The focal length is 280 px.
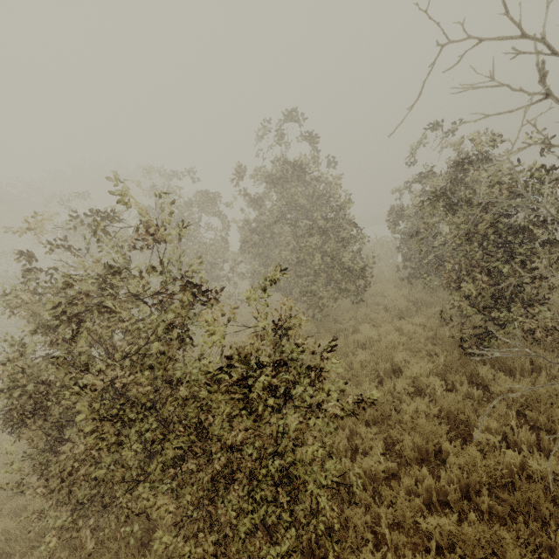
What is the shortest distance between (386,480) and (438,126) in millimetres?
7993

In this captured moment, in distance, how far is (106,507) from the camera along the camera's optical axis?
12.1 ft

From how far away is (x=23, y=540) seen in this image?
4.56m

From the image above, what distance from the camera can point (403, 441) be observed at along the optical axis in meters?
4.89

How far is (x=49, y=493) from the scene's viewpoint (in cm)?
378

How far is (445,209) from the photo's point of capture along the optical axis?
5875 millimetres

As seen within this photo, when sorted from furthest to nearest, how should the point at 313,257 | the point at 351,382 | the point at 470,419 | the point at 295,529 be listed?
the point at 313,257 > the point at 351,382 > the point at 470,419 > the point at 295,529

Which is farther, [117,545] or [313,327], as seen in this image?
[313,327]

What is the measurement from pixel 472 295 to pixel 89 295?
6528 mm

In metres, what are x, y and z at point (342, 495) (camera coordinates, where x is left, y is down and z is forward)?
(-0.95, 3.25, 4.21)

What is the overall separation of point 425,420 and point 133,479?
435 centimetres

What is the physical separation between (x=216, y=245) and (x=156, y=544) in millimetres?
10103

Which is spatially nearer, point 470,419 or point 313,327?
point 470,419

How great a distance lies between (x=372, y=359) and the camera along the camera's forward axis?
704cm

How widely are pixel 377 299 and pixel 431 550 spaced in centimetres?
837

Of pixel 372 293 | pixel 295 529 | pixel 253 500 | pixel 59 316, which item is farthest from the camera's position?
pixel 372 293

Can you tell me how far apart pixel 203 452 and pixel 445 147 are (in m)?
8.76

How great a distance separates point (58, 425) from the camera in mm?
4020

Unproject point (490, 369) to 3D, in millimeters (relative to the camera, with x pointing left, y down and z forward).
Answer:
(-4198, 1799, 5562)

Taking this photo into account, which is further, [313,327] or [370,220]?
[370,220]

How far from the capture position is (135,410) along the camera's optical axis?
2.86 metres

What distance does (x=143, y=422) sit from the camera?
8.04 feet
